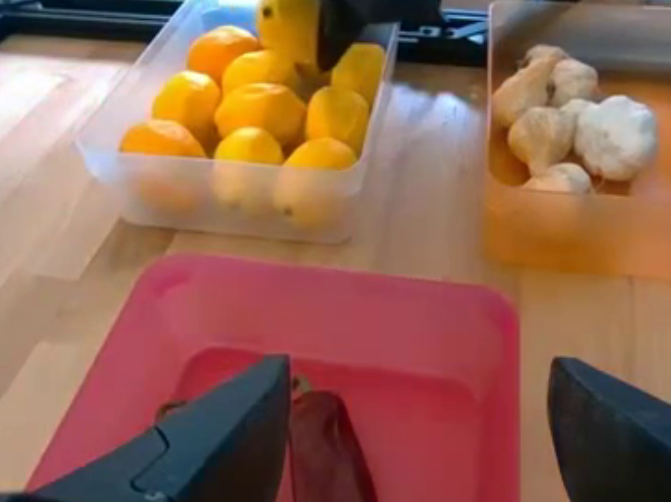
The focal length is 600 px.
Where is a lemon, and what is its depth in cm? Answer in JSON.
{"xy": [288, 23], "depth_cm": 43.1}
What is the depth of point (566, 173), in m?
0.380
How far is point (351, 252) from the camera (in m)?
0.402
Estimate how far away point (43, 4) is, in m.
0.636
